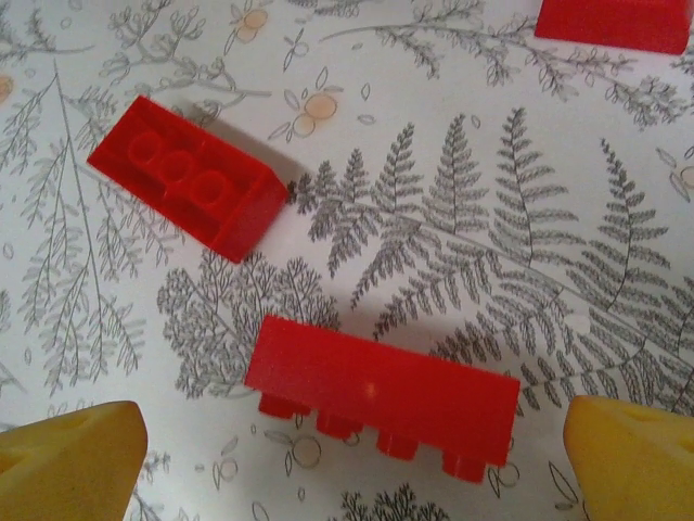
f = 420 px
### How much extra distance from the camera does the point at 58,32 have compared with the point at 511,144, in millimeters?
64 millimetres behind.

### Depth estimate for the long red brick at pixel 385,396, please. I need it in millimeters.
98 millimetres, roughly.

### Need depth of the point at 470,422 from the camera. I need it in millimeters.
The depth is 92 millimetres.

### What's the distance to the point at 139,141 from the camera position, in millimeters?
Roughly 147 millimetres from the viewpoint.

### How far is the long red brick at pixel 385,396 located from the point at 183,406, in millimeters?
~77 millimetres

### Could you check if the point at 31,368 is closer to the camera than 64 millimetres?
no

